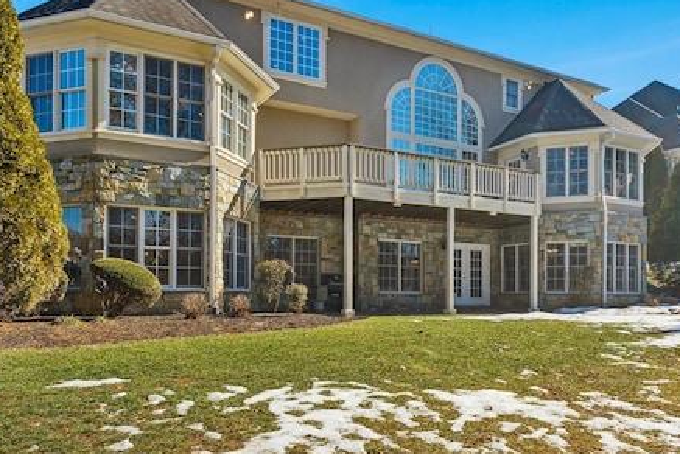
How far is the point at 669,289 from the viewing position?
18786 millimetres

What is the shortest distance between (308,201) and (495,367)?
315 inches

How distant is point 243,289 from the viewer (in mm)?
12876

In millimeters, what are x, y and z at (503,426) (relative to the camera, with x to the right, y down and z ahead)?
(1409, 1726, 4493)

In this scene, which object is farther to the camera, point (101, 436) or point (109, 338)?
point (109, 338)

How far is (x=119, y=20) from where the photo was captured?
10.6 m

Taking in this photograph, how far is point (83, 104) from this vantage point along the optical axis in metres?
11.1

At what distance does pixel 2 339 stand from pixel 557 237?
15.3 m

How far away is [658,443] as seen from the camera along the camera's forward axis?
13.9 feet

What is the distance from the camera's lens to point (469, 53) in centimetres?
1859

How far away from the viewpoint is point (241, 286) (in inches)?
508

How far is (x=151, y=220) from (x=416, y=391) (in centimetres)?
767

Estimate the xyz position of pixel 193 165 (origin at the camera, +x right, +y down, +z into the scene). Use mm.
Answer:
(-3197, -1325, 11666)

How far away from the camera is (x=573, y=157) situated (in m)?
17.4

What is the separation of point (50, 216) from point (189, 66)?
15.6 feet

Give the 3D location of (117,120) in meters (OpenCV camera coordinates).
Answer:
(-4.63, -2.20, 11.15)

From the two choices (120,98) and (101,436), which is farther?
(120,98)

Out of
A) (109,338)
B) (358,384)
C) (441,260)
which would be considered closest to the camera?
(358,384)

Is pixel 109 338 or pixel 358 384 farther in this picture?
pixel 109 338

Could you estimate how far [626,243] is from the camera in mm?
17282

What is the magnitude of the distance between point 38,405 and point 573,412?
16.4ft

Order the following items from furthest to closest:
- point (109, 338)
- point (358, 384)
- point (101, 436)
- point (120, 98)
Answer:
point (120, 98), point (109, 338), point (358, 384), point (101, 436)

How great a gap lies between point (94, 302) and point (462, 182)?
986 centimetres
